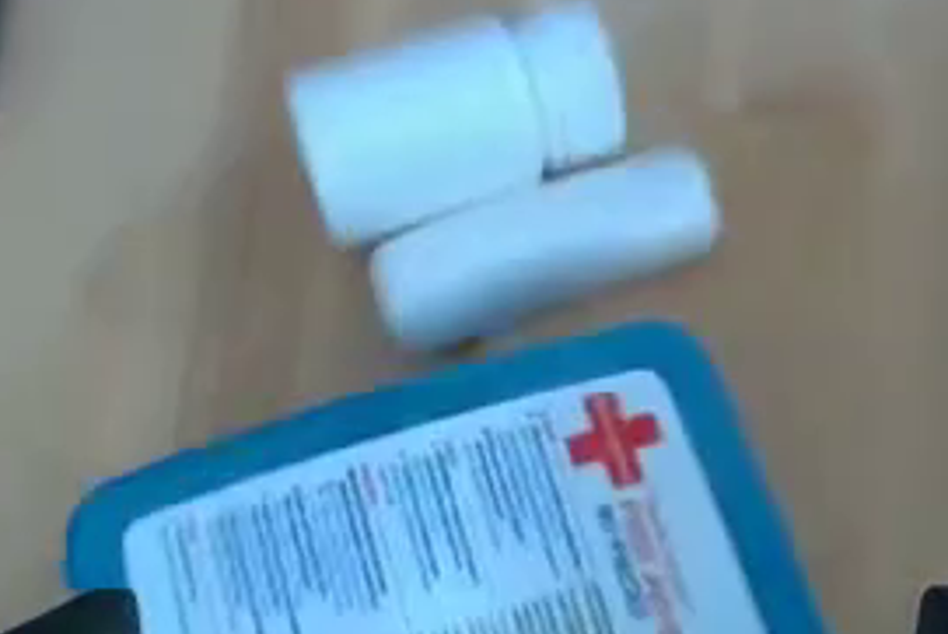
Input: What's the end-to-end length of the white cap seen at (564, 40) in centimetres?
Output: Approx. 3.5 cm
Input: I'd like the distance from the camera to the white cap seen at (564, 40). Report lengths in centimetres.
Output: Approx. 24.7 cm
Input: Not the length, the width: how wide is the white cap seen at (564, 40) in centimetres?
Output: Approx. 1.9 cm
Input: open gripper how much for the white bottle seen at (470, 110) in centimetres?
Output: Approx. 3.6 cm
Input: Looking at this picture, how long is the white bottle seen at (470, 110) in centimetres?
Output: Approx. 7.0 cm
Input: Along the viewing direction, how far away is the white bottle seen at (470, 110) in centimetres?
Output: Approx. 24.2 cm
